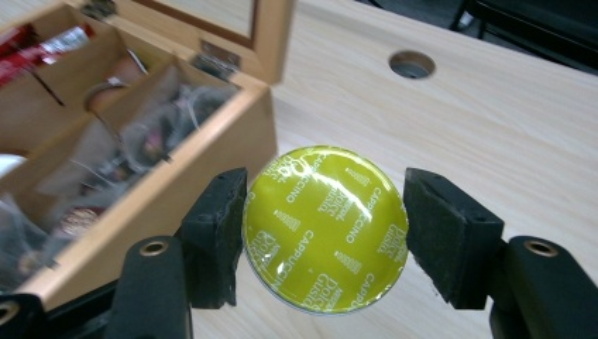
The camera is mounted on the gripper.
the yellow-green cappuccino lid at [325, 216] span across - 4.5 cm
